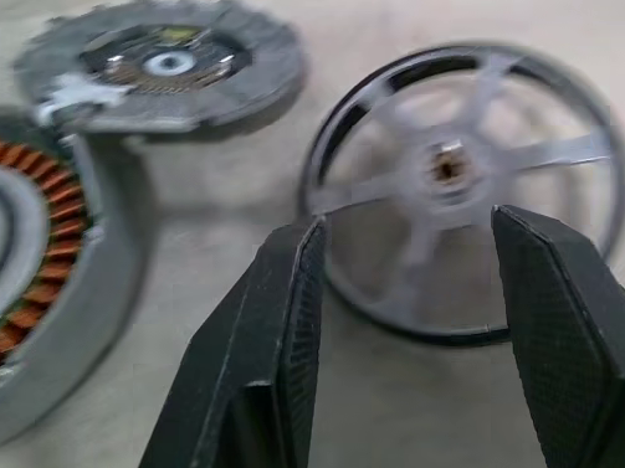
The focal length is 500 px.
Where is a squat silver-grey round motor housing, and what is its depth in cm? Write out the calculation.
Location: (143, 66)
Edges: (14, 64), (305, 64)
Span in the image = 305 - 14 = 291 px
True span ≈ 9.6 cm
Distance from the camera = focal length · true span / span in the image = 500 · 9.6 / 291 = 16.5 cm
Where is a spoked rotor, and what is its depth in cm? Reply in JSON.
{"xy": [450, 171], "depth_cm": 14.0}
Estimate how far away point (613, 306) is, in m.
0.06
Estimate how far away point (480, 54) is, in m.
0.16
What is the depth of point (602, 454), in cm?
6.1
